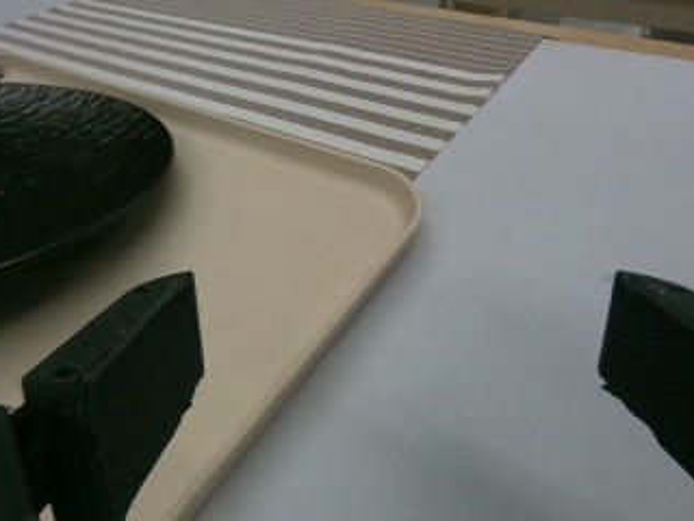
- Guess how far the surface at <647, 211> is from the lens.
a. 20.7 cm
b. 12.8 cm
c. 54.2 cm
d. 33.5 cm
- a
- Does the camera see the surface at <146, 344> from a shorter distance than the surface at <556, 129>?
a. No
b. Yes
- b
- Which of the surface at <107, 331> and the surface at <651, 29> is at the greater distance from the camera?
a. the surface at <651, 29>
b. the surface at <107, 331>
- a
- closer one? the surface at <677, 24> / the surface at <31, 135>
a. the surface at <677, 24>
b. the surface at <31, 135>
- b
